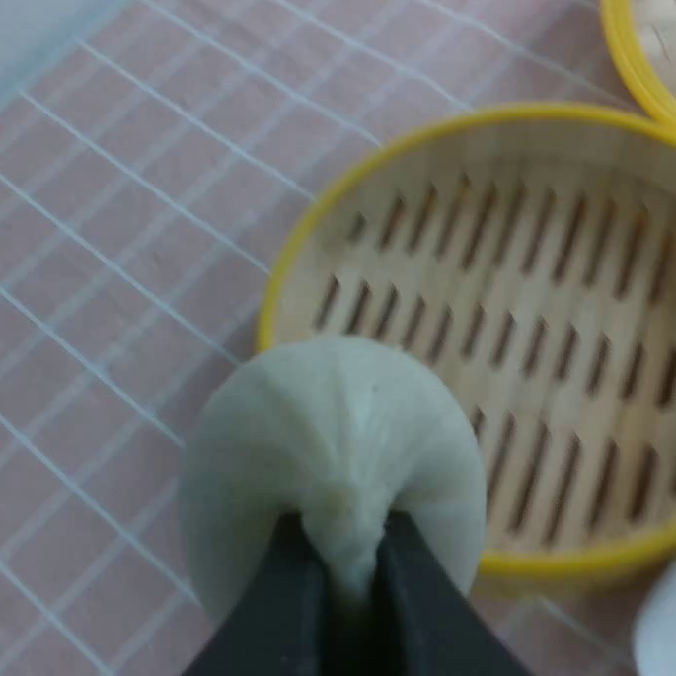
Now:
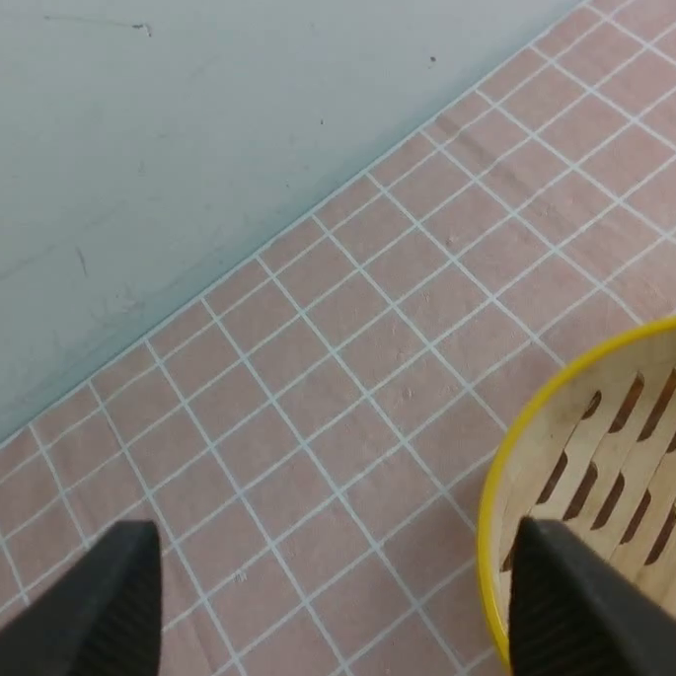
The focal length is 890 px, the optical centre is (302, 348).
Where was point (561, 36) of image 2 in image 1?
out of view
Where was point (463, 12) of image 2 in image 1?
out of view
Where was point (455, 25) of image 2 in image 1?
out of view
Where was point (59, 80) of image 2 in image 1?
out of view
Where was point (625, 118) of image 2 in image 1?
out of view
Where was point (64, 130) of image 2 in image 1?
out of view
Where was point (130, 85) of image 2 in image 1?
out of view
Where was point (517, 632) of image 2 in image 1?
on the gripper
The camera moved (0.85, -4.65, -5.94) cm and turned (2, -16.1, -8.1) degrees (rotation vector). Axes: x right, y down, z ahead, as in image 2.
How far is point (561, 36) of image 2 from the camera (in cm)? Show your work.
In image 1: out of view, so can't triangulate
Depth: about 62.9 cm
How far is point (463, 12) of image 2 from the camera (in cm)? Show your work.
In image 1: out of view, so can't triangulate
Depth: about 58.0 cm
